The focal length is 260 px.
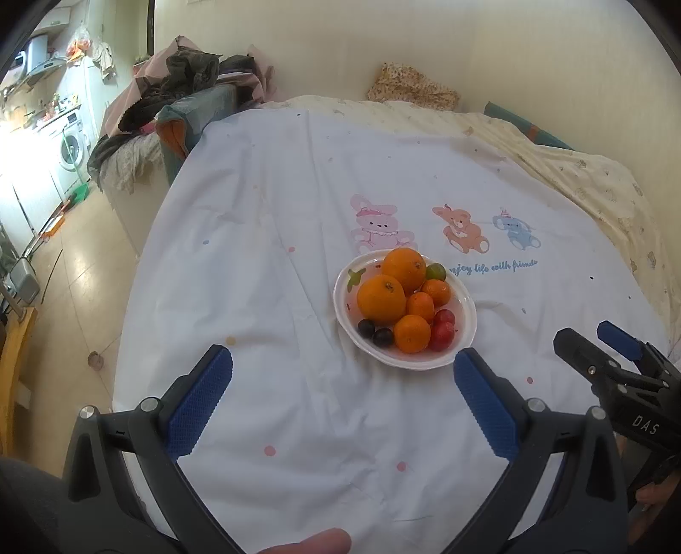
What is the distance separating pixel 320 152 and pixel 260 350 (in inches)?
19.21

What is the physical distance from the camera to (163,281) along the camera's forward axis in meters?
0.295

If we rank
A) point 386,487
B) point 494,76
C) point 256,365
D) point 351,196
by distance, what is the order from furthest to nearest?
1. point 494,76
2. point 351,196
3. point 256,365
4. point 386,487

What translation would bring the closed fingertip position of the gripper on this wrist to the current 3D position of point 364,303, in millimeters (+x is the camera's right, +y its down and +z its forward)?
(27, 0, 178)

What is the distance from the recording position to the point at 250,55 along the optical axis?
3.059ft

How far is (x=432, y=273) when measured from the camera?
1.184ft

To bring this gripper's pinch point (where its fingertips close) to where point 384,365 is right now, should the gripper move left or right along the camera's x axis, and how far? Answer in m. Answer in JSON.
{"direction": "right", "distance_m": 0.049}

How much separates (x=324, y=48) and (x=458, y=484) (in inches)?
69.45

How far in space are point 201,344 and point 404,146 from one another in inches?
29.59

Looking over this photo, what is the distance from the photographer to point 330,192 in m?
0.490

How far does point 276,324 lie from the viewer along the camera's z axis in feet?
0.944

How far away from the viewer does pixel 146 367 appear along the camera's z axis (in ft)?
0.721

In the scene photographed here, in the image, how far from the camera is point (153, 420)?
0.180ft

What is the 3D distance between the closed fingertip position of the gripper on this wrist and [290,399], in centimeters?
14.2

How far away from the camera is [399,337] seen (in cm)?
29.1

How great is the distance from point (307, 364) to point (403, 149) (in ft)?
2.203

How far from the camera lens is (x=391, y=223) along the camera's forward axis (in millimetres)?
463

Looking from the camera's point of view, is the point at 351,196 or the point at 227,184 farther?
the point at 351,196

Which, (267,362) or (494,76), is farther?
(494,76)

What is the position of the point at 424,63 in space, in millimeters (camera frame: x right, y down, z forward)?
(530, -1353, 1227)

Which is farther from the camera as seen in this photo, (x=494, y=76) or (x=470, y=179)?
(x=494, y=76)

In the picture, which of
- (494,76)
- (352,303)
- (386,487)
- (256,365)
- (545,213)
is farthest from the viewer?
(494,76)

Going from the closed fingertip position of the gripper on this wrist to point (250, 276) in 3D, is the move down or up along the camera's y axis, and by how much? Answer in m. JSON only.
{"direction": "up", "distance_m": 0.031}

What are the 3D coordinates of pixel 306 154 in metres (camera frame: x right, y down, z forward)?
(-0.082, -0.273, 0.559)

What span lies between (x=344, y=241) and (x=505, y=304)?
0.278m

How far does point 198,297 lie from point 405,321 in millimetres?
251

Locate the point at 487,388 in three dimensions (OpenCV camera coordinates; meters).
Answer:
(0.051, 0.040, 0.075)
